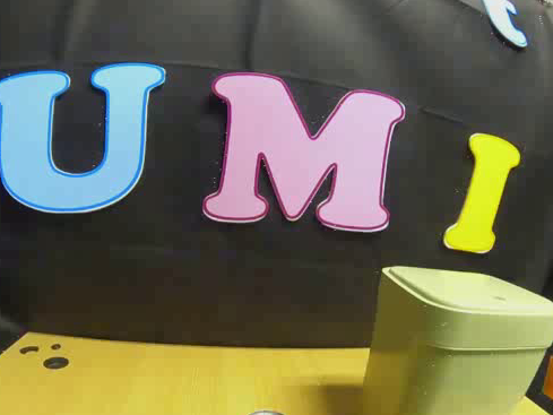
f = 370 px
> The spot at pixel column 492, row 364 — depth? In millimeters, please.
About 299 millimeters.
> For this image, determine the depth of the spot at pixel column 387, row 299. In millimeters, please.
Estimated at 439 millimeters.
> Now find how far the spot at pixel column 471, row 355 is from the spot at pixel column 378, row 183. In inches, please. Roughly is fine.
Straight line: 17 inches.
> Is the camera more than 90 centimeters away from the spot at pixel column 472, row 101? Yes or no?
no
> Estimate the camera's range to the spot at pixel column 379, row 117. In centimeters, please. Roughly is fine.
Roughly 66 centimeters from the viewpoint.
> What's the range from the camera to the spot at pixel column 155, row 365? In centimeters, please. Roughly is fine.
62 centimeters or so.
